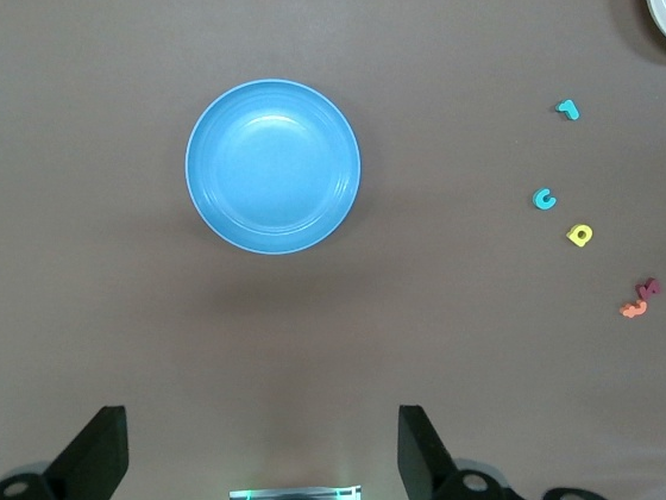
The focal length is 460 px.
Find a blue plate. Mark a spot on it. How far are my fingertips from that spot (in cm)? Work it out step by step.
Where the fingertips would meet: at (263, 415), depth ≈ 16.4 cm
Blue plate: at (271, 155), depth ≈ 53.3 cm
Forward = object depth − fingertip depth = 53.3 − 16.4 = 36.9 cm
Right of the fingertips ≈ -1.4 cm
Down from the fingertips ≈ -16.1 cm
Distance = √(forward² + right² + down²) = √(36.9² + (-1.4)² + (-16.1)²) = 40.3 cm
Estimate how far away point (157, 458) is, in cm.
66.0
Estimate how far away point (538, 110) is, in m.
0.530
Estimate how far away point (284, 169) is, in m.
0.538
